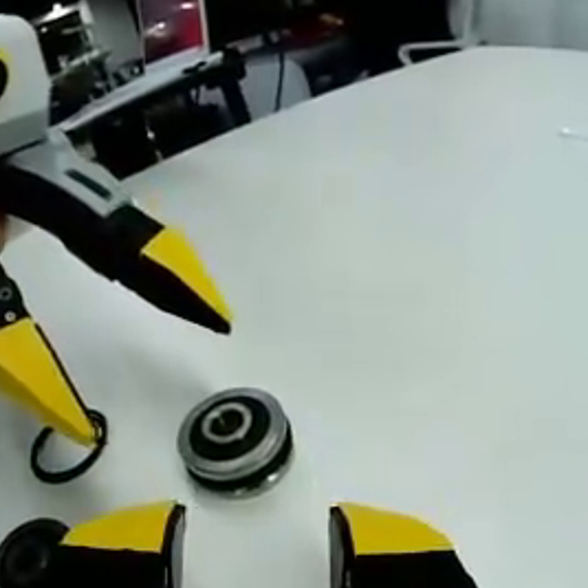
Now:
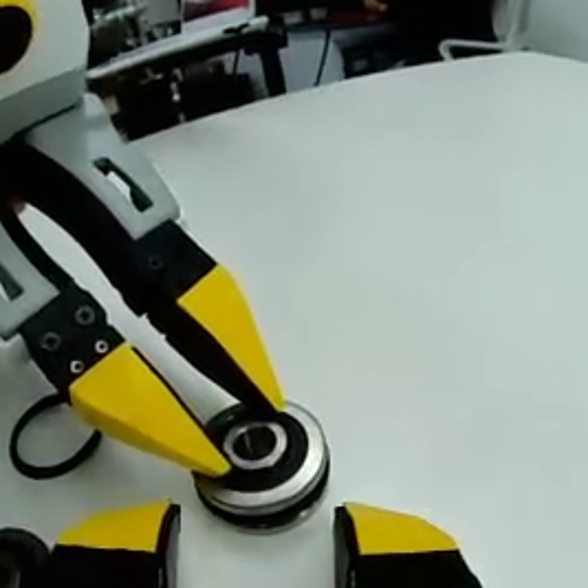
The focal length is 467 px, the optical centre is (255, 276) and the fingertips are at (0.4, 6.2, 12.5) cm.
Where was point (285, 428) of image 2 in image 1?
[250, 408]
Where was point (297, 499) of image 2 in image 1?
[262, 463]
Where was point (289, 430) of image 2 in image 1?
[253, 409]
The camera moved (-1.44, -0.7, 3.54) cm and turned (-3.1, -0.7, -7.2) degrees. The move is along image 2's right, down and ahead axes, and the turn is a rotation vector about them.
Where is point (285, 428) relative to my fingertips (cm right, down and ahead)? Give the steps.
Same point in image 1: (250, 408)
Lens distortion: small
Corrected for the turn = (250, 408) rotated by (3.1, 0.7, 7.2) degrees = (241, 380)
Disparity in y = 380 - 428 = -48 px
Pixels from centre = 380 - 276 = 104 px
Depth = (focal length * move down - pixels from centre * move ahead) / disparity = (467 * (-0.7) - 104 * 3.54) / (-48) = (-326.9 - 368.16) / (-48) = -695.06 / (-48) = 14.5 cm
Right of the camera: about 1.0 cm
Down from the camera: about 4.9 cm
Offset = (right, down, depth) - fingertips = (1.0, 4.9, 14.5) - (0.4, 6.2, 12.5) = (0.6, -1.3, 2.0) cm
Between the fingers? no
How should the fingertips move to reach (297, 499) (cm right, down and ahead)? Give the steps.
Same point in image 1: (262, 463)
Lens distortion: too large to triangulate
Depth: about 12.1 cm
Right of the camera: about 1.2 cm
Down from the camera: about 6.3 cm
Offset = (right, down, depth) - fingertips = (1.2, 6.3, 12.1) - (0.4, 6.2, 12.5) = (0.8, 0.1, -0.4) cm
Between the fingers? yes
